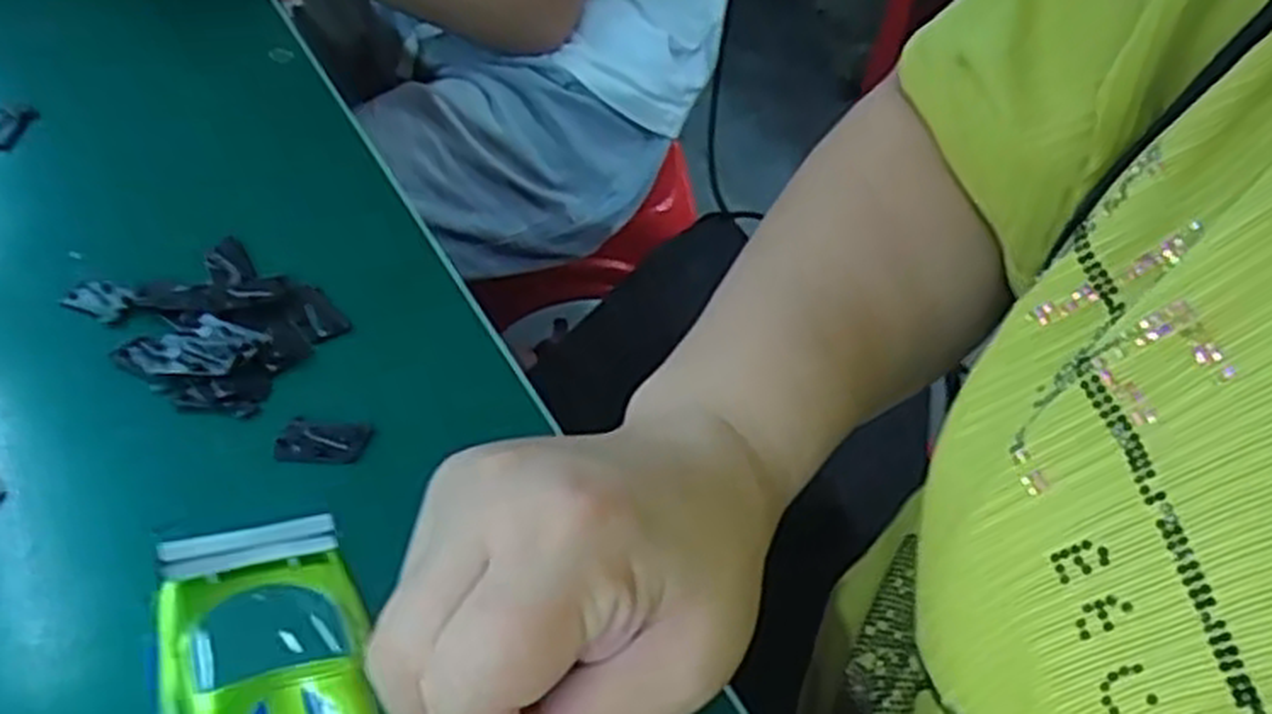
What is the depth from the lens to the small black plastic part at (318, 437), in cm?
35.9
